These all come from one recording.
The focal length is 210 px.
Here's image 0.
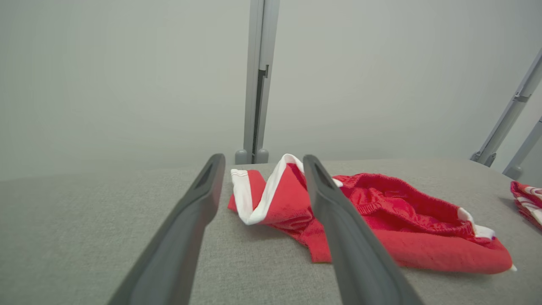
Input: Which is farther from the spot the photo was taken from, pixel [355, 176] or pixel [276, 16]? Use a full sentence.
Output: Given pixel [355, 176] and pixel [276, 16], the farther one from the lens is pixel [276, 16].
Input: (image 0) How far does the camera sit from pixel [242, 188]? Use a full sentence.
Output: The depth of pixel [242, 188] is 10.8 inches.
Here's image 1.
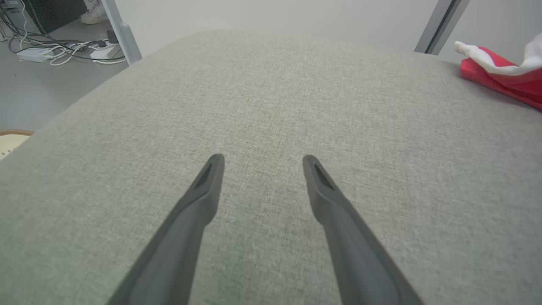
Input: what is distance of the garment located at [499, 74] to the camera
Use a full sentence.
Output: The garment located at [499, 74] lies at roughly 7.8 inches from the camera.
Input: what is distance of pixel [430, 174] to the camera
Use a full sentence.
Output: The distance between the lens and pixel [430, 174] is 5.6 inches.
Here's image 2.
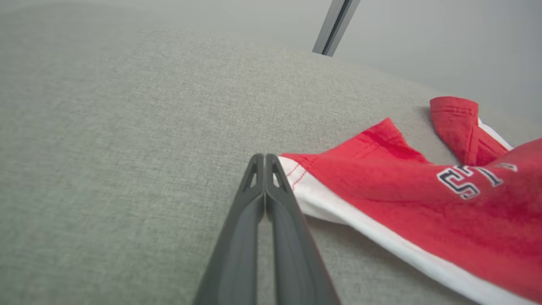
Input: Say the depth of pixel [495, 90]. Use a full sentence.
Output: Pixel [495, 90] lies at roughly 24.3 inches from the camera.
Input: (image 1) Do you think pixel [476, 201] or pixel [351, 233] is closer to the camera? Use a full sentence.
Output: Of pixel [351, 233] and pixel [476, 201], the one nearer the lens is pixel [351, 233].
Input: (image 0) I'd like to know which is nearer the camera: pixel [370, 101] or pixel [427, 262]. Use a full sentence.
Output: In the depth comparison of pixel [370, 101] and pixel [427, 262], the closer one is pixel [427, 262].
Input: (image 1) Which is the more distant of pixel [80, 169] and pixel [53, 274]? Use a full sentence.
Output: Given pixel [80, 169] and pixel [53, 274], the farther one from the lens is pixel [80, 169].
